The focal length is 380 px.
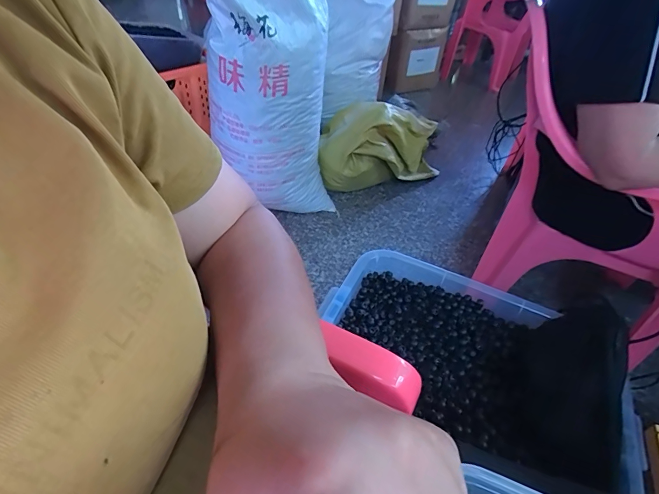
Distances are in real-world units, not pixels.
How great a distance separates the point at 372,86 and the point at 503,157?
59.6cm

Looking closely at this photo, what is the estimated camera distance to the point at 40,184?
0.139 m

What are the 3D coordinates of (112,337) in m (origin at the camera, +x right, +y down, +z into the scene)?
(-0.078, 0.032, 0.137)

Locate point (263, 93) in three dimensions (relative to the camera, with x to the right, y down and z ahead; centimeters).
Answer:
(-17.7, -41.1, 102.3)

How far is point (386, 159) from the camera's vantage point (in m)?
1.306

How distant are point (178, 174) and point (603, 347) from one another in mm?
612

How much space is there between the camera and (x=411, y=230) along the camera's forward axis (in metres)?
1.251

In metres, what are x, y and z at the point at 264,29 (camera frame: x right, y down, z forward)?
(-0.160, -0.538, 0.946)

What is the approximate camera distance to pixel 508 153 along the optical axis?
58.08 inches

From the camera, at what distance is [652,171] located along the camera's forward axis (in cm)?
58.4

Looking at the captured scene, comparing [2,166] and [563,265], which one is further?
[563,265]

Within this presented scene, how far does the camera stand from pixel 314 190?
4.070ft

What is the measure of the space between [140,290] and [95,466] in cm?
6.1

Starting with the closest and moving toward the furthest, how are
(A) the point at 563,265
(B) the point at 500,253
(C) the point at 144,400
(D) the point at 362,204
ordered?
(C) the point at 144,400 → (B) the point at 500,253 → (A) the point at 563,265 → (D) the point at 362,204

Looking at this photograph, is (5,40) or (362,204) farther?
(362,204)

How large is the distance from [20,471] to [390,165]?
132.3cm

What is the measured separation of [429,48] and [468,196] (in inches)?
42.62

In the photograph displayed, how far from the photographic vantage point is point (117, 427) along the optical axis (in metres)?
0.135

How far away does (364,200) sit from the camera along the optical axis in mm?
1365

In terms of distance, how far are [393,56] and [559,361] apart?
215.3cm

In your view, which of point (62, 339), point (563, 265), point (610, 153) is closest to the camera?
point (62, 339)

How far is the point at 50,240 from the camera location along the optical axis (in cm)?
13.4

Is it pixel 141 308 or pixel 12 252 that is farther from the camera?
pixel 141 308
